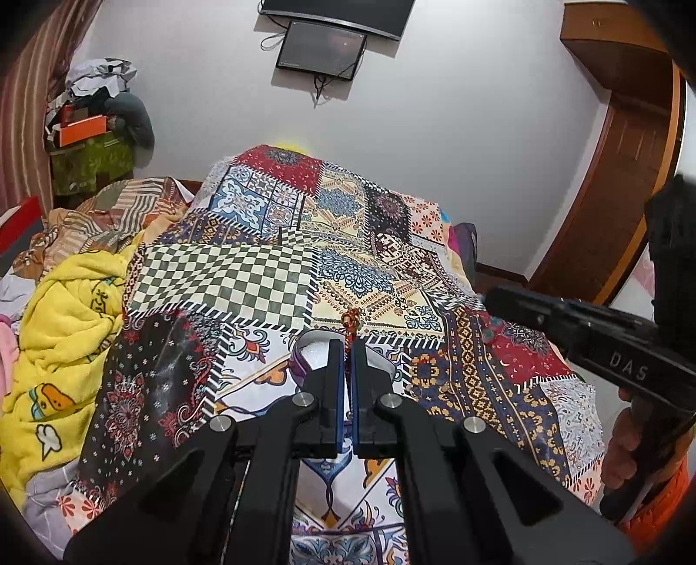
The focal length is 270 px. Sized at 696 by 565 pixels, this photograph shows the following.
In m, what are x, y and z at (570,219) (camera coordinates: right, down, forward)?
(1.758, -0.480, 1.537)

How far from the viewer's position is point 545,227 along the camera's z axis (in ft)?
5.729

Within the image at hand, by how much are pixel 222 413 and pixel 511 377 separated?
345mm

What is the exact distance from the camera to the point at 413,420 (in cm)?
6.8

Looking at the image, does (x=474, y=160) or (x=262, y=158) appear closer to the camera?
(x=262, y=158)

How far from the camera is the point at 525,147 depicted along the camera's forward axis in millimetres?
1351

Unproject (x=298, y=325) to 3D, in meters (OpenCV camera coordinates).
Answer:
(-0.058, 0.052, 0.296)

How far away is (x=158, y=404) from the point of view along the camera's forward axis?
0.178 meters

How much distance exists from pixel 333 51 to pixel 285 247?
1215 mm

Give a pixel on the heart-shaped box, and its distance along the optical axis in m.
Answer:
(314, 343), 0.252 m

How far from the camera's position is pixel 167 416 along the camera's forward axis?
6.83 inches

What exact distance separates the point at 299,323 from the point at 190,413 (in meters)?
0.157

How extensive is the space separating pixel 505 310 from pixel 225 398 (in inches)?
8.73

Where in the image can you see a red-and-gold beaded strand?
(350,322)

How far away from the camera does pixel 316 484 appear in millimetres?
156

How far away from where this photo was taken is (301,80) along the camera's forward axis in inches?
42.85

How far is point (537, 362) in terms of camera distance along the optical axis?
0.992 ft

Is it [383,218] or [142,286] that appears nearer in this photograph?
[142,286]

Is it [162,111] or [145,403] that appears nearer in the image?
[145,403]
